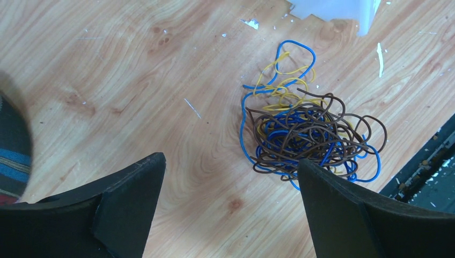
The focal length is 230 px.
> Fingertips: closer than 5 inches to the plaid cloth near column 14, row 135? (yes/no)
No.
